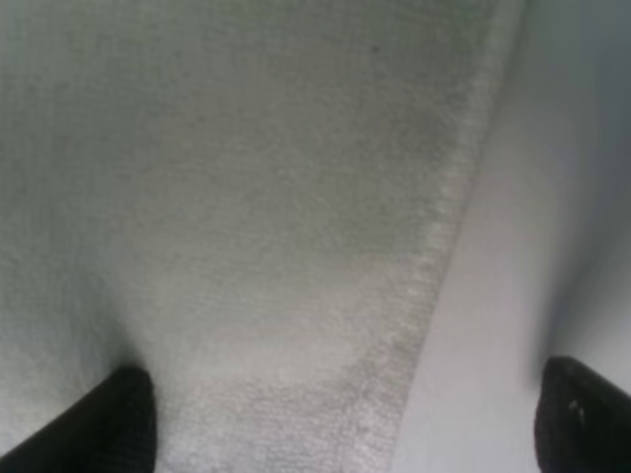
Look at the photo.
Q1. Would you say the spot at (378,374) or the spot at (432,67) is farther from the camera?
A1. The spot at (378,374)

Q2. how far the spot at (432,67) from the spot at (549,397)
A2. 6.0 centimetres

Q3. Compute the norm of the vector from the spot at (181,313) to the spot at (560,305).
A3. 6.9 centimetres

